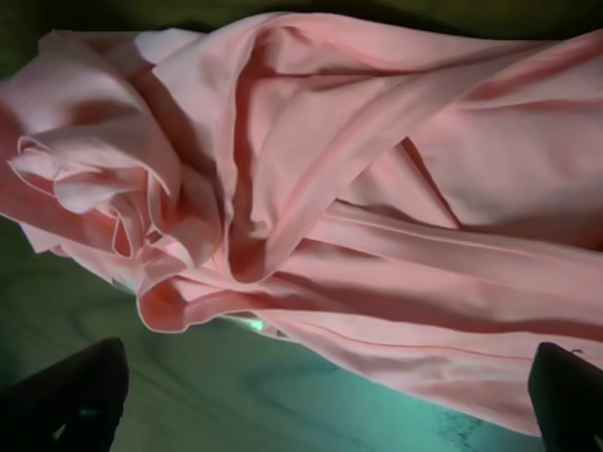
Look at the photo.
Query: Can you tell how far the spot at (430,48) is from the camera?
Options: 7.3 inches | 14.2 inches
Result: 7.3 inches
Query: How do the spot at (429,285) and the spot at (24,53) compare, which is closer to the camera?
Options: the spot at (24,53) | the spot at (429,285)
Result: the spot at (429,285)
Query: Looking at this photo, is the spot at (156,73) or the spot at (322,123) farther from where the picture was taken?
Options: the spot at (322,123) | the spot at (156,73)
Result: the spot at (156,73)
